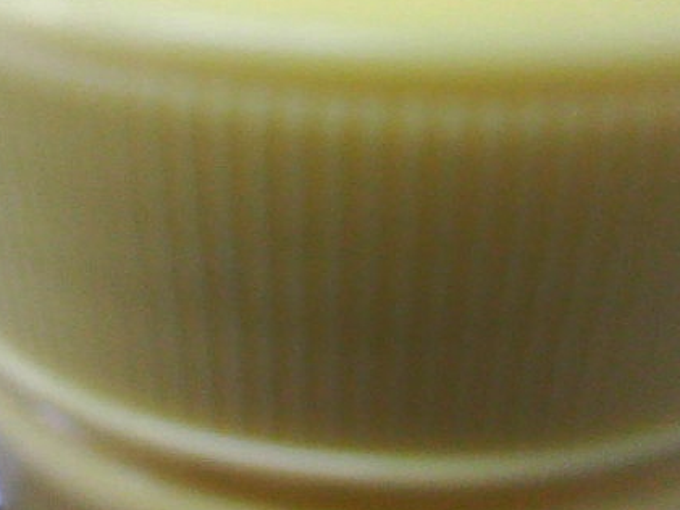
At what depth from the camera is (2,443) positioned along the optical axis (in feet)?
0.408

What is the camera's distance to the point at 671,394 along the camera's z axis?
116 millimetres

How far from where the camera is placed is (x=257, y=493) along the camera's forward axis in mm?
98

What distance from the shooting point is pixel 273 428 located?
0.101 meters

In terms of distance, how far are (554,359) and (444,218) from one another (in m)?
0.024

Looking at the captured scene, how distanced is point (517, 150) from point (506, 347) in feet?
0.079

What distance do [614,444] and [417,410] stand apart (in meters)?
0.027

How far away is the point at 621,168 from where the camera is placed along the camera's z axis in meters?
0.097

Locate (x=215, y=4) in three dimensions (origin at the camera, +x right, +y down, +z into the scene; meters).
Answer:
(-0.017, -0.035, 0.110)

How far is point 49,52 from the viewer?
108 mm

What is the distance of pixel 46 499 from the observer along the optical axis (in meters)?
0.092

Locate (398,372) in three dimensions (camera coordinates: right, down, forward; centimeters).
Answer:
(0.7, 1.4, 9.8)

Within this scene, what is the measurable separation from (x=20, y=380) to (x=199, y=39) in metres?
0.058

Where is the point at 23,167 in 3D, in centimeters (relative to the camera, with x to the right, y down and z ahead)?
(-4.3, -1.2, 10.8)

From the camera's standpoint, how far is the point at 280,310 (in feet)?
0.316

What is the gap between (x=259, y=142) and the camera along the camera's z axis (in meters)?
0.094

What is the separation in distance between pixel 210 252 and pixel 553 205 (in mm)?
41

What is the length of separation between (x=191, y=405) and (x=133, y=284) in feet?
0.056
